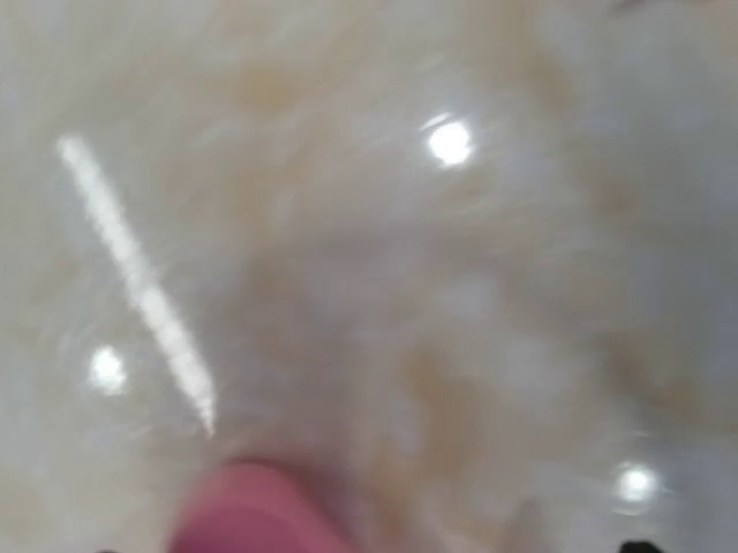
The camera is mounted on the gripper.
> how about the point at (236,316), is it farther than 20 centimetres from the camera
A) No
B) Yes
A)
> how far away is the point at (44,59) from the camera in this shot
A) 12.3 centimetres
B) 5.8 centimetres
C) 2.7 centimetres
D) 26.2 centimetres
A)
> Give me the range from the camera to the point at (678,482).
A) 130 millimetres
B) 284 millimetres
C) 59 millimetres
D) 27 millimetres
A)
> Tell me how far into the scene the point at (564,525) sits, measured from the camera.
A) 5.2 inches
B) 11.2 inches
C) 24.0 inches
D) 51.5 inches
A)
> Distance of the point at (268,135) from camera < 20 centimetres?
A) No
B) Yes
B)
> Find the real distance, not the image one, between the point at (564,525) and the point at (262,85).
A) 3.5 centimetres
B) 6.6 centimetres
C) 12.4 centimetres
C)
